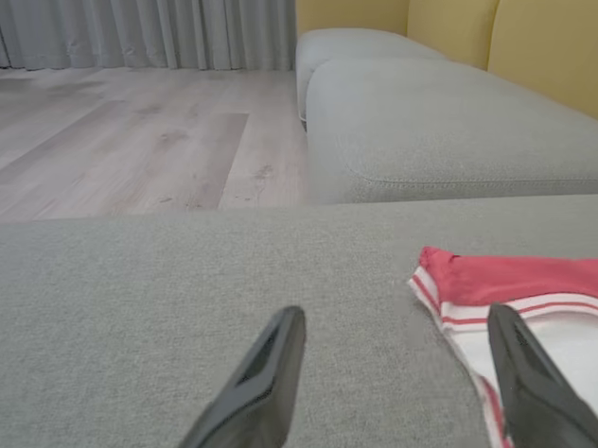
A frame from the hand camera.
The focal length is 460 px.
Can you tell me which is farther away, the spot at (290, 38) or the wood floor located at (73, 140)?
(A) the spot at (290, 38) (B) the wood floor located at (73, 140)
(A) the spot at (290, 38)
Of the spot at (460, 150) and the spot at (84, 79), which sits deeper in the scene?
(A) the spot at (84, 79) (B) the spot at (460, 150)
(A) the spot at (84, 79)
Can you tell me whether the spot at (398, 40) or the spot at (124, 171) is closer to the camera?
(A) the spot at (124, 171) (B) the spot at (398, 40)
(A) the spot at (124, 171)
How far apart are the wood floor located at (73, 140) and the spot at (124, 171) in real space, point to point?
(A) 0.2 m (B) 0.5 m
(B) 0.5 m
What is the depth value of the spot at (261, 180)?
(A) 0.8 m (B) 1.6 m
(B) 1.6 m
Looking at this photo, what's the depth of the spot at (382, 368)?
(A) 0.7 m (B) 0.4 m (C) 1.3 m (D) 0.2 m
(D) 0.2 m
